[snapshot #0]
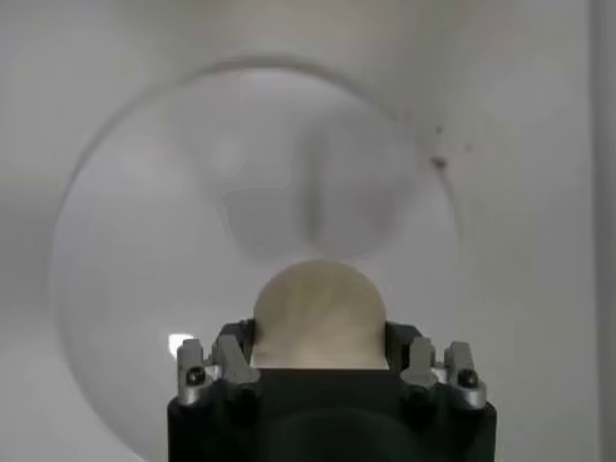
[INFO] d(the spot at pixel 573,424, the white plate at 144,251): 37.8 cm
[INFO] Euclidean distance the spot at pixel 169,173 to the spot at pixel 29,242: 11.4 cm
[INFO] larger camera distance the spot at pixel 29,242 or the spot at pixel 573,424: the spot at pixel 573,424
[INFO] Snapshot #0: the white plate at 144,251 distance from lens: 30.2 cm
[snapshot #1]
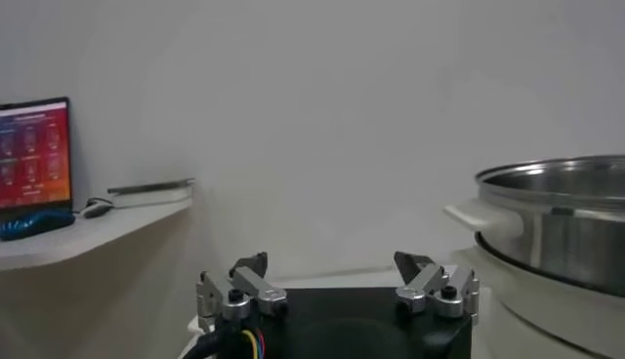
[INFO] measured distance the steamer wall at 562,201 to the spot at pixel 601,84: 57.2 cm
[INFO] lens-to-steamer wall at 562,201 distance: 24.1 cm
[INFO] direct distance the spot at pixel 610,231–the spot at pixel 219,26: 67.4 cm
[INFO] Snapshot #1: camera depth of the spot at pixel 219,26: 64.2 cm
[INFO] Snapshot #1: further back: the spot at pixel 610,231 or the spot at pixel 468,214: the spot at pixel 468,214
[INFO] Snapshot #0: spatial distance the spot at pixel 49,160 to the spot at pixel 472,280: 33.7 cm
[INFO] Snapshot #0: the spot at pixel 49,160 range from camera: 30.0 cm
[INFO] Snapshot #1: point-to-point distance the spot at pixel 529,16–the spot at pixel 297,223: 61.2 cm
